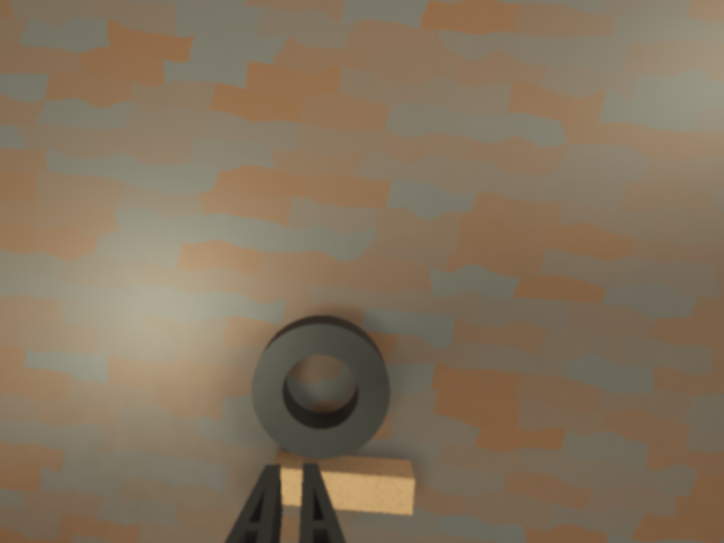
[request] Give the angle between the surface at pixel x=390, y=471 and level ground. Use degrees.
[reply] 88
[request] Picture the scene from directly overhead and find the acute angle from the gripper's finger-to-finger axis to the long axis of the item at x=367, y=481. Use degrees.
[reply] 5
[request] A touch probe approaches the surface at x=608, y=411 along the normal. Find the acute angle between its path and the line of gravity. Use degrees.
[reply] 0
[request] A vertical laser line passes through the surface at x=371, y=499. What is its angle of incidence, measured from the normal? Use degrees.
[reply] 0
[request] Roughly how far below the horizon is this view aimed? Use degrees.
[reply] 83
